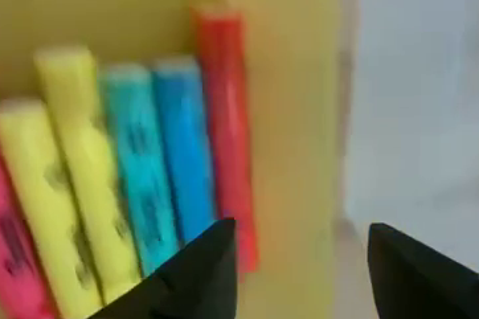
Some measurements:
<question>By how much, and which way, is the red marker @ (x=226, y=122) off to the side of the gripper? Use a full sentence.</question>
<answer>Compared with the fingertips, the red marker @ (x=226, y=122) sits off to the side by 3 centimeters to the left.</answer>
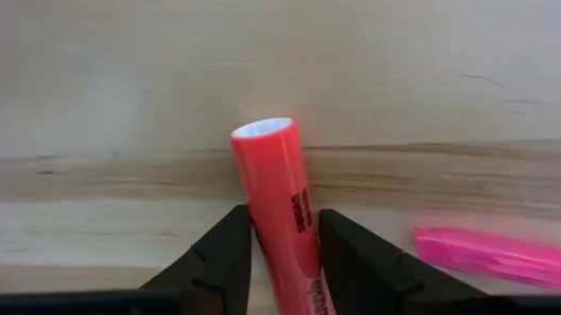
<question>By how much, and which way, is the pink marker @ (x=509, y=257) off to the side of the gripper? Use a full sentence.</question>
<answer>Compared with the fingertips, the pink marker @ (x=509, y=257) sits off to the side by 6 centimeters to the right.</answer>
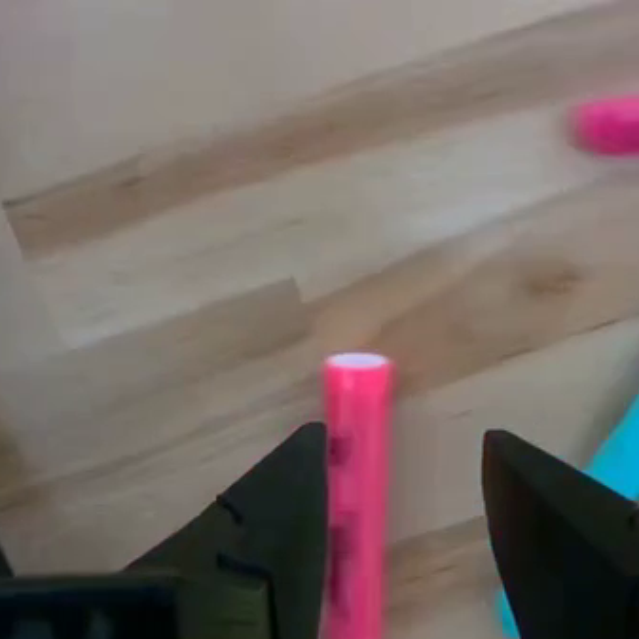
<question>By how much, and which way, is the pink marker @ (x=355, y=497) off to the side of the gripper? Use a full sentence.</question>
<answer>Compared with the fingertips, the pink marker @ (x=355, y=497) sits off to the side by 1 centimeter to the left.</answer>
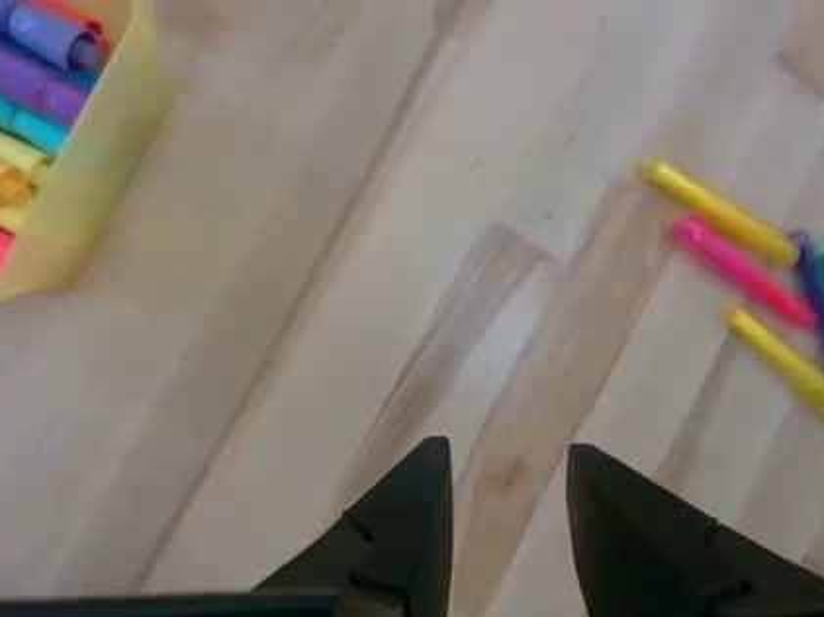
<question>By how much, and which way, is the yellow bin @ (x=65, y=236) off to the side of the gripper? Use a full sentence.</question>
<answer>Compared with the fingertips, the yellow bin @ (x=65, y=236) sits off to the side by 16 centimeters to the left.</answer>
